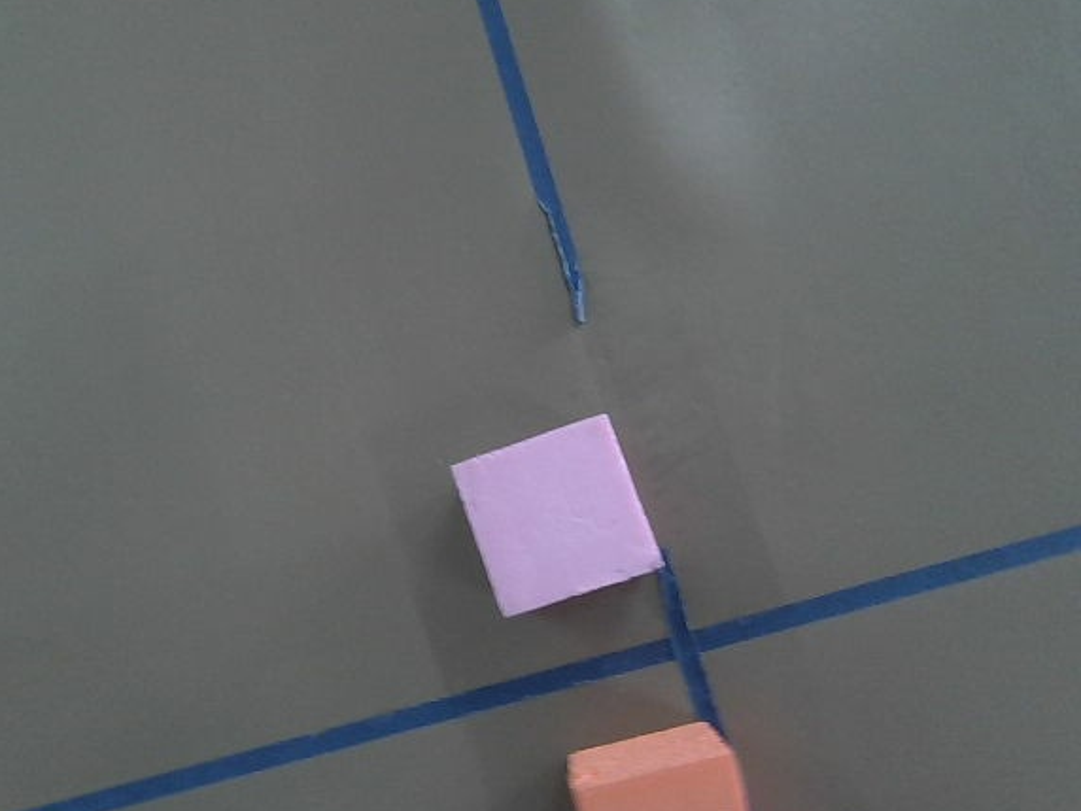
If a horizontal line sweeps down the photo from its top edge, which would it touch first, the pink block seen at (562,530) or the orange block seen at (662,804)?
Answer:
the pink block
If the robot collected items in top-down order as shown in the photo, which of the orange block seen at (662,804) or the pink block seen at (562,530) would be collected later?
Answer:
the orange block
